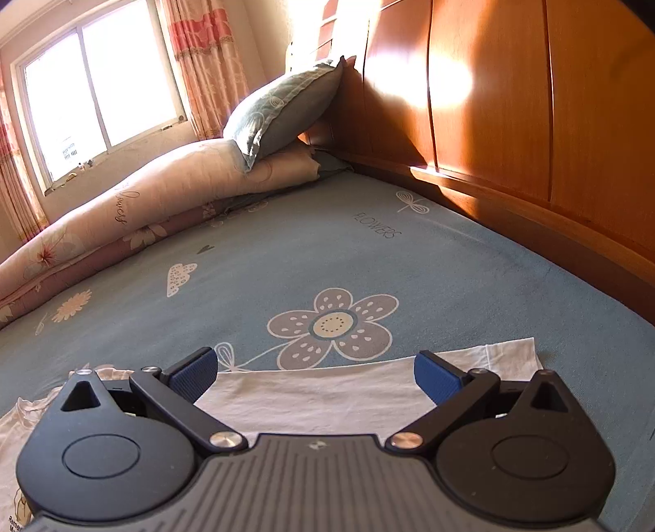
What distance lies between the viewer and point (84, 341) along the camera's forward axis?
441 mm

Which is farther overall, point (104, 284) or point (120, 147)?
point (120, 147)

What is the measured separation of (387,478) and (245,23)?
2684mm

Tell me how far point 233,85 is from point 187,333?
207.5 cm

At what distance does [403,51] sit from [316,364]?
0.612m

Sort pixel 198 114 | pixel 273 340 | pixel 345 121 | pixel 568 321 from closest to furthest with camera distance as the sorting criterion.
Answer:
pixel 568 321 → pixel 273 340 → pixel 345 121 → pixel 198 114

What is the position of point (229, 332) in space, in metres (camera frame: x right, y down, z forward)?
(-0.129, 0.087, 0.384)

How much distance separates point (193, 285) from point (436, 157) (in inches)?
20.14

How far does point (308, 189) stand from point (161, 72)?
6.804 feet

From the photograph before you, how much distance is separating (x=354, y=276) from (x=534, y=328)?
0.249 m

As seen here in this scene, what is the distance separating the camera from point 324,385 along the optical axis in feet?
0.906

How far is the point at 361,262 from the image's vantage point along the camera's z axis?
457 millimetres

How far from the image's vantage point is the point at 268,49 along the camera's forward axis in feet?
5.679

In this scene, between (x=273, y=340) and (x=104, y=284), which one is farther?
(x=104, y=284)

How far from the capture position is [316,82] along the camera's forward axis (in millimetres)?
732

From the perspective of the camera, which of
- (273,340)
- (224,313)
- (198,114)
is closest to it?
(273,340)

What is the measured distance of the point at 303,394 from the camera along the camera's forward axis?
27.3cm

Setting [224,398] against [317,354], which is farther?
[317,354]

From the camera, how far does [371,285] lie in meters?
0.403

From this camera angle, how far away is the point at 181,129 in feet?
6.568

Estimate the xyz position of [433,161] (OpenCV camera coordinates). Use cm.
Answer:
(20.6, -20.4, 54.8)

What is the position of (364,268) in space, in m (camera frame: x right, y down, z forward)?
(0.054, 0.003, 0.440)

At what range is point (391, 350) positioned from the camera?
295mm
